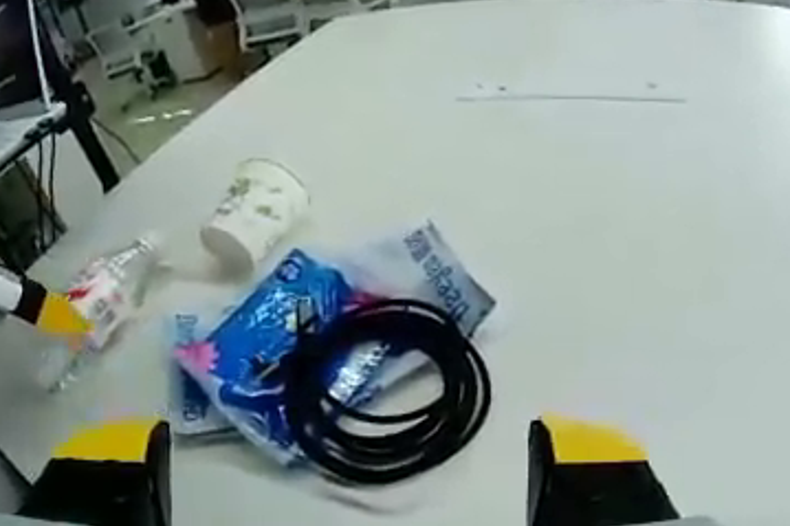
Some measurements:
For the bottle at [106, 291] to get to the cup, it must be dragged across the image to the right.
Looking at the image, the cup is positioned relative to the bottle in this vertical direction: up.
